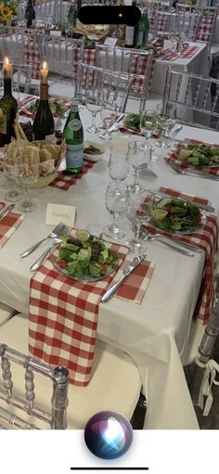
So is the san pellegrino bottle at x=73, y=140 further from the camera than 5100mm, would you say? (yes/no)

no

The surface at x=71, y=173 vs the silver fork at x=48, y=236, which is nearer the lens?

the silver fork at x=48, y=236

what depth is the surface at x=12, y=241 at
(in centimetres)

~203.4cm

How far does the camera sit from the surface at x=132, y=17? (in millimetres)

~1663mm

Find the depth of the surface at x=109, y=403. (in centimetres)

~191.6cm

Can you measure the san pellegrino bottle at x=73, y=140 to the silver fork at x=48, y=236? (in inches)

~18.2in

